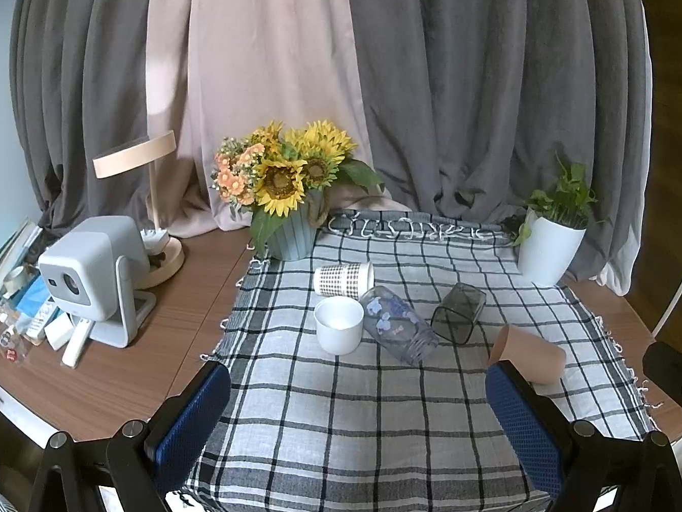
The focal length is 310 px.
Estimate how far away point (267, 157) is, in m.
0.454
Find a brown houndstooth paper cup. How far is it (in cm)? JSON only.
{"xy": [354, 279], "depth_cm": 50.4}
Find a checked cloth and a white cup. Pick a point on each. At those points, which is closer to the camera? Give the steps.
Checked cloth: at (362, 444), depth ≈ 32.9 cm
White cup: at (340, 315), depth ≈ 43.4 cm
Compare the depths: 32.9 < 43.4
Closer: checked cloth
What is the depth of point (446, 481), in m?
0.286
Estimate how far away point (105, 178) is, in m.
0.611
